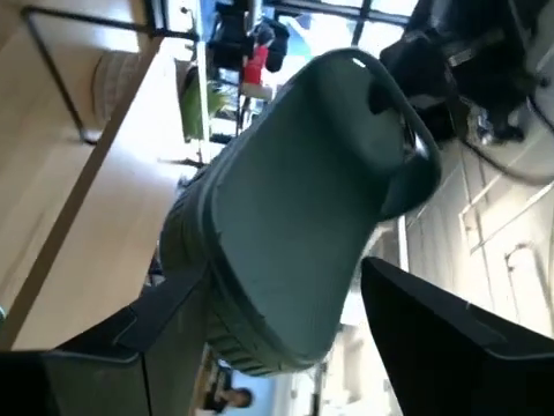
**Question:** How far does the camera sit from the surface at (68,312)?
A: 25.7 centimeters
B: 50.8 centimeters
**Answer:** A

**Question:** How far does the camera sit from the surface at (491,325)?
A: 6.9 centimeters
B: 10.0 centimeters
**Answer:** A

**Question:** How far does the camera sit from the surface at (144,202)?
A: 38.5 centimeters
B: 24.6 centimeters
**Answer:** A

**Question:** How far does the camera sit from the surface at (34,222)?
A: 31.2 centimeters
B: 15.6 centimeters
C: 22.0 centimeters
D: 44.1 centimeters
**Answer:** D

**Question:** How far does the camera sit from the surface at (37,317)?
A: 41.7 centimeters
B: 21.4 centimeters
**Answer:** B

**Question:** How far does the camera sit from the surface at (536,212)?
A: 707.6 centimeters
B: 1450.7 centimeters
C: 2974.0 centimeters
D: 345.2 centimeters
**Answer:** D

